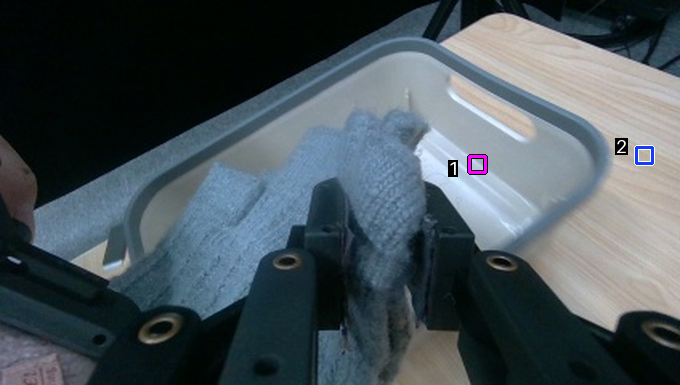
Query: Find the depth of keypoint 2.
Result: The camera is 10.8 in from keypoint 2.
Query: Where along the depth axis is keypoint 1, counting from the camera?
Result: I'd say 11.7 in.
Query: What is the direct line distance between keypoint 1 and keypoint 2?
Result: Looks like 4.9 in.
